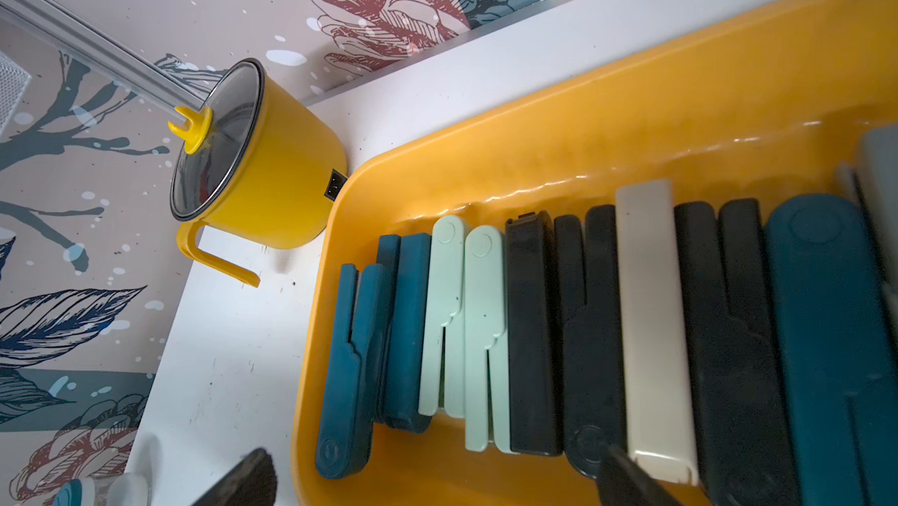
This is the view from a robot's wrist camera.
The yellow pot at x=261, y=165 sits 31.3 cm from the gripper's fingertips.
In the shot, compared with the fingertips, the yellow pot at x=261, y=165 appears higher.
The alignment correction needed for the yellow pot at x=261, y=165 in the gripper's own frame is 16.6 cm to the left and 2.9 cm up.
